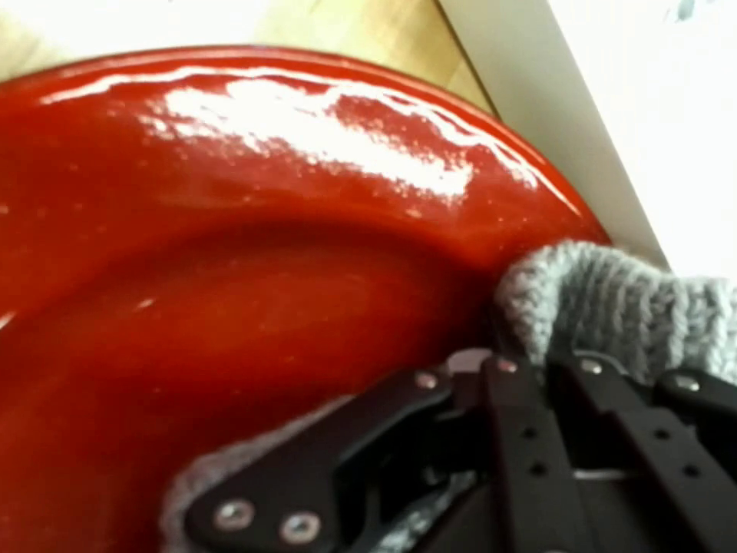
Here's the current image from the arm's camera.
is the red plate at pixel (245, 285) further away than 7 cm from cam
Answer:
Yes
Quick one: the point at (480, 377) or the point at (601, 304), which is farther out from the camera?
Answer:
The point at (601, 304) lies farther out.
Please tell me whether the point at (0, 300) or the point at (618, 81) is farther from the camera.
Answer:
It would be the point at (618, 81).
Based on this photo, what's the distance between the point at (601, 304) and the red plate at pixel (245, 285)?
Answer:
It's about 9.1 cm.
